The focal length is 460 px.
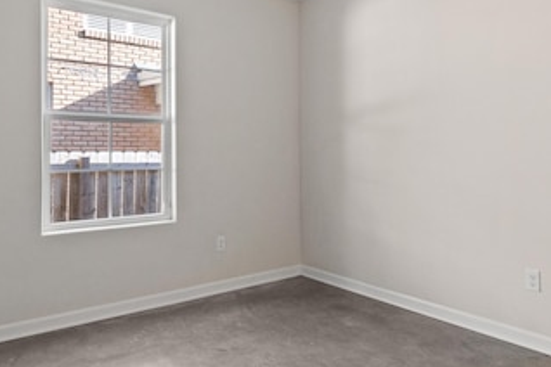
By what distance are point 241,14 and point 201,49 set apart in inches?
21.2

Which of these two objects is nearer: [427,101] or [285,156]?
[427,101]

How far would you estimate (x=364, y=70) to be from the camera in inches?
148

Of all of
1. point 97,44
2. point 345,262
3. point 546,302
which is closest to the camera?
point 546,302

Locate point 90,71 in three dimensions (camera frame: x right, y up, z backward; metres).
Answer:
(-1.34, 0.82, -3.26)

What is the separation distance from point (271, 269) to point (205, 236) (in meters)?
0.79

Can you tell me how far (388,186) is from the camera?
143 inches

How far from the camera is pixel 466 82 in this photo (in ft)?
10.1

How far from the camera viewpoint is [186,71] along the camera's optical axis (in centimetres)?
364

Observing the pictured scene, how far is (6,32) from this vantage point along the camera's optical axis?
111 inches

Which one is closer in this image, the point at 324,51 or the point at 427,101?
the point at 427,101

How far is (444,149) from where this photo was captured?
3.24 meters

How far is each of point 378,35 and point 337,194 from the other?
1.39 metres

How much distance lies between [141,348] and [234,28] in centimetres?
263

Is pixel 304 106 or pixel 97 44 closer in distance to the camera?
pixel 97 44

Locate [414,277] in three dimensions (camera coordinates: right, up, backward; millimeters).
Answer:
(1040, -696, -3487)

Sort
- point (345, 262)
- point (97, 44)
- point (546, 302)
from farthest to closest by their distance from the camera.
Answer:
point (345, 262)
point (97, 44)
point (546, 302)

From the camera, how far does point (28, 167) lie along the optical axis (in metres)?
2.95

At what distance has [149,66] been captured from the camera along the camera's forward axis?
356 cm

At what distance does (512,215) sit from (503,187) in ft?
0.59

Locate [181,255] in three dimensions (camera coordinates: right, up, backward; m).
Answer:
(-0.75, -0.56, -3.68)

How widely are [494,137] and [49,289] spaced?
10.1 ft

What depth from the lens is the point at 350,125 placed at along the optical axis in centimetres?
391
